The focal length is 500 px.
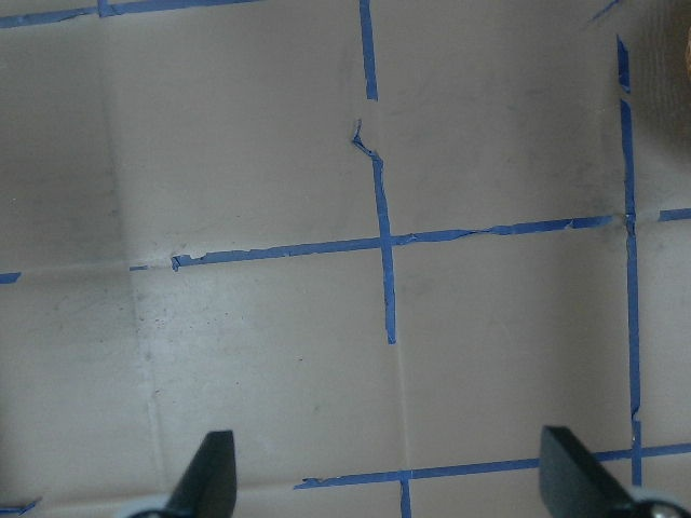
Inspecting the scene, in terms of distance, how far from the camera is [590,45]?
461mm

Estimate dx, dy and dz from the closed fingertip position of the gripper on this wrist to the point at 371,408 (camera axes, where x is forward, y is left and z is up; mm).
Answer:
(339, -9, -93)

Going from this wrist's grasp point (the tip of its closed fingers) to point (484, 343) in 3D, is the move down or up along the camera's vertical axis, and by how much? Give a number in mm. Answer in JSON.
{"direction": "down", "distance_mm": 27}

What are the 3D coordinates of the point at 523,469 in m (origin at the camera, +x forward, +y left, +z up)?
(0.506, -0.174, -0.218)

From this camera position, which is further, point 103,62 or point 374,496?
point 374,496

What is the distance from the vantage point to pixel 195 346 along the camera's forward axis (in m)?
0.49

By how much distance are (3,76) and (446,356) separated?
49.9 cm

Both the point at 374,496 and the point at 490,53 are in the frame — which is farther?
the point at 374,496

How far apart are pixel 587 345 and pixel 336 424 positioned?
261 mm

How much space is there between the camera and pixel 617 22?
45.9 cm

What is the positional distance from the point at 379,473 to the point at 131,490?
254mm

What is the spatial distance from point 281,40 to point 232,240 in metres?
0.19

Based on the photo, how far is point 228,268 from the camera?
1.588 feet

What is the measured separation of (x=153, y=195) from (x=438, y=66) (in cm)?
29.5

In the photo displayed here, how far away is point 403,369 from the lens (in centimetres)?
49.4

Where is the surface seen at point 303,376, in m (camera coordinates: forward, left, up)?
(0.495, 0.048, -0.120)

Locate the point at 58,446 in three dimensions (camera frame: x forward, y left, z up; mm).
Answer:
(503, 297, -194)

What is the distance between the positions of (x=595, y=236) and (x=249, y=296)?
33.9 centimetres

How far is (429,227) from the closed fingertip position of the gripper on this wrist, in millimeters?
338

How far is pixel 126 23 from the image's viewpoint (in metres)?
0.46

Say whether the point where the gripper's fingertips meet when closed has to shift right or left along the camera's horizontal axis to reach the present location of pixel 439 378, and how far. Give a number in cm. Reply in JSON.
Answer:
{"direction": "right", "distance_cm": 7.6}

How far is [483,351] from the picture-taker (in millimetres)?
492

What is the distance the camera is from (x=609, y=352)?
0.49 m

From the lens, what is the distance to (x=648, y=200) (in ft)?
1.57

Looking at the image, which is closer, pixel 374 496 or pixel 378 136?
pixel 378 136
